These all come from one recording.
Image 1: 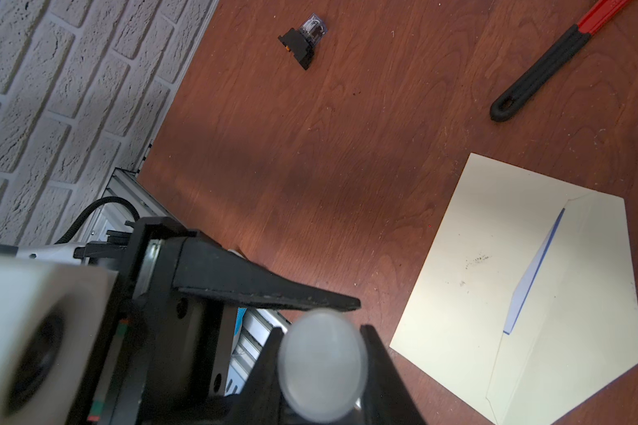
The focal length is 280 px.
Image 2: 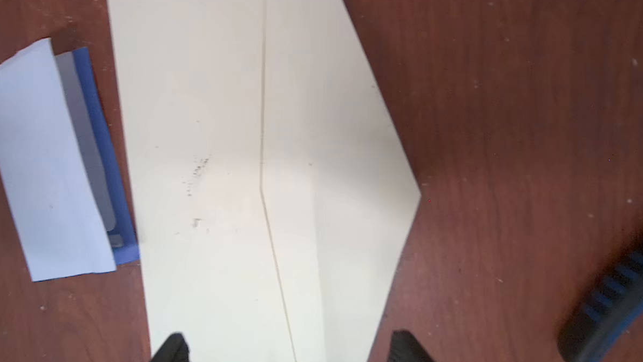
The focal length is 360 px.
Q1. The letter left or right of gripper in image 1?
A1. right

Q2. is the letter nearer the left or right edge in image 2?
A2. left

